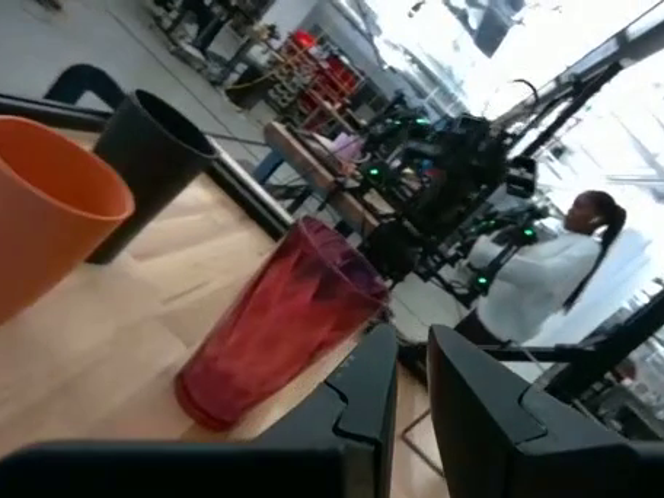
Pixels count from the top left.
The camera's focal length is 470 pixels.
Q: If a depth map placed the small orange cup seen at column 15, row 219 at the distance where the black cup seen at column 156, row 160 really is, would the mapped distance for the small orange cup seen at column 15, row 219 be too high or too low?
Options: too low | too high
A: too high
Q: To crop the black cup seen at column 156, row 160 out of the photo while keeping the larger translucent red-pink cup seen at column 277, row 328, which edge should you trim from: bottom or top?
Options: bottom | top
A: top
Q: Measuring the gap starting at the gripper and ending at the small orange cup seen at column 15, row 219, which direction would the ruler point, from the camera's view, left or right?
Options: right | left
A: left
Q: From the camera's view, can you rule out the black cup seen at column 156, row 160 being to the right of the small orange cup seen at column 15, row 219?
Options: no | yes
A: no
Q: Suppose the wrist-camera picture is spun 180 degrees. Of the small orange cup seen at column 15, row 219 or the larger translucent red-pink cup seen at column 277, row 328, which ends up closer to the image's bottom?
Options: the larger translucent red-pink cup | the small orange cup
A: the small orange cup
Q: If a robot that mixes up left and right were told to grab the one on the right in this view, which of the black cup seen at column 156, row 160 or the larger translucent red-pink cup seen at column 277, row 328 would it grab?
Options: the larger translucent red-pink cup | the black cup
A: the black cup
